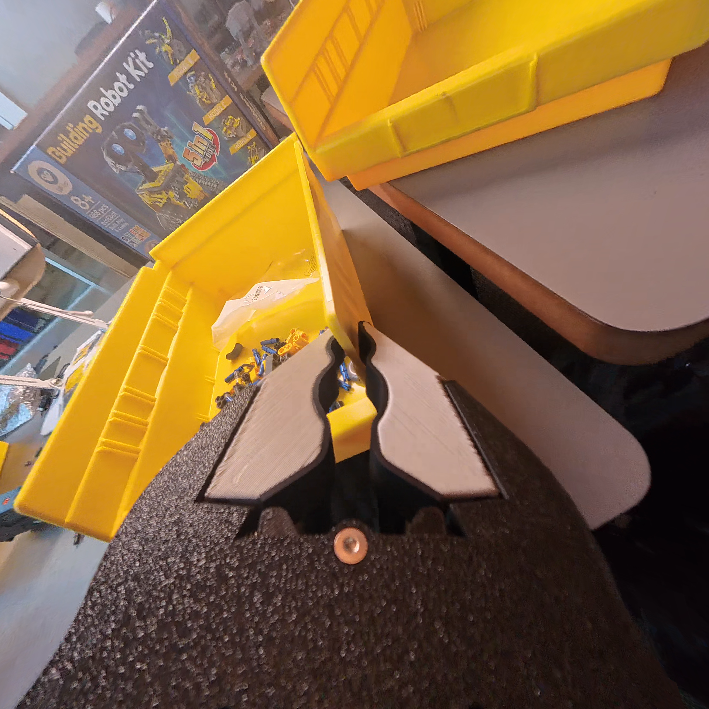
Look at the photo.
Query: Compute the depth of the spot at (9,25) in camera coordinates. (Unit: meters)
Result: around 2.265 m
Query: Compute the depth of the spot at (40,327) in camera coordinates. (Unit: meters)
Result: around 3.984 m
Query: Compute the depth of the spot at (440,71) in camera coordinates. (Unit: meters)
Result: around 0.278 m
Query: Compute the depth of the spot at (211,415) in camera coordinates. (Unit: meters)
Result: around 0.279 m
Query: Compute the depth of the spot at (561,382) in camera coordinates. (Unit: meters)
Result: around 0.173 m
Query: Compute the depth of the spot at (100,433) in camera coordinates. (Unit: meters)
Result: around 0.205 m
